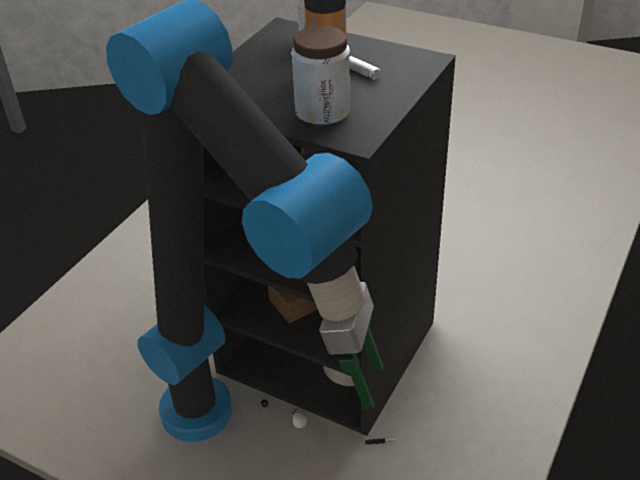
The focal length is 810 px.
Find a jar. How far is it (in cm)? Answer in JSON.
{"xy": [321, 75], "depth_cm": 107.5}
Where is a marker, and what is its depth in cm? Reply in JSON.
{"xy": [364, 68], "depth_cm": 122.2}
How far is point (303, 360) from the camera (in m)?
1.590
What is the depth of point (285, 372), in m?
1.568
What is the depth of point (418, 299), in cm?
150.7
